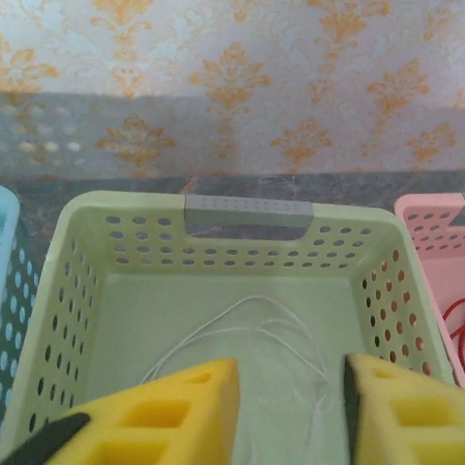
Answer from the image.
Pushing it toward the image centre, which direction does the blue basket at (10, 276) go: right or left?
Right.
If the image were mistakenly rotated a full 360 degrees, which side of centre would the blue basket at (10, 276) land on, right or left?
Left.
